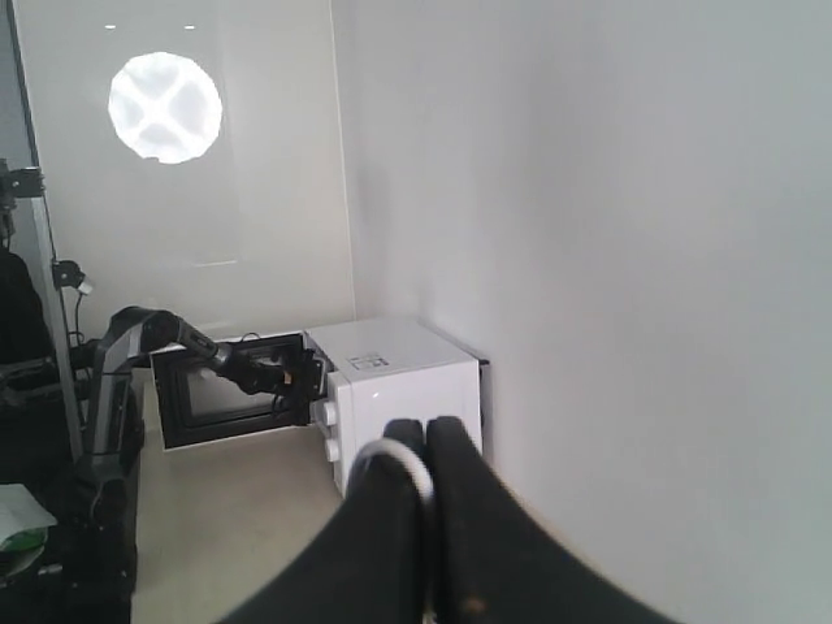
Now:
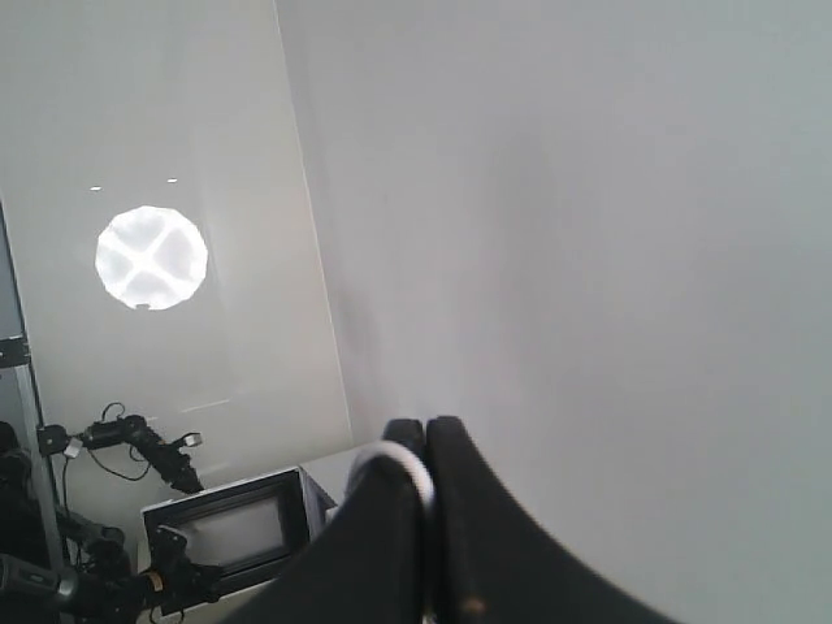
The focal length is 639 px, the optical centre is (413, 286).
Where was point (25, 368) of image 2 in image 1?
[40, 201]
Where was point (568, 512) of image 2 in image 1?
[560, 397]
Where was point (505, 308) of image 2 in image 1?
[526, 195]
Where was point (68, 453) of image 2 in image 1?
[81, 289]
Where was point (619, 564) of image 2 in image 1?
[602, 448]
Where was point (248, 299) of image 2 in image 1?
[262, 162]
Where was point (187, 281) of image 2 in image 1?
[200, 137]
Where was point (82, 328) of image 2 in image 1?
[94, 172]
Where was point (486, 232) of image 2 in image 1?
[519, 113]
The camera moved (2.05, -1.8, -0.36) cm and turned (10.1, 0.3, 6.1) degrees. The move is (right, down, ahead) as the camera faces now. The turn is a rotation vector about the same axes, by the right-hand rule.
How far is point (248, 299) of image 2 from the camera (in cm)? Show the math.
Match in image 1: (262, 162)
Lens distortion: small
Without the rotation = (262, 162) rotated by (-10.1, -0.3, -6.1) degrees = (255, 292)
Disparity in x = 255 - 248 = 7 px, too small to triangulate
Depth ≈ 206.9 cm
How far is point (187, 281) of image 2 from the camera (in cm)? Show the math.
Match in image 1: (200, 137)
Lens distortion: small
Without the rotation = (200, 137) rotated by (-10.1, -0.3, -6.1) degrees = (193, 275)
Disparity in x = 193 - 187 = 6 px, too small to triangulate
Depth ≈ 200.1 cm
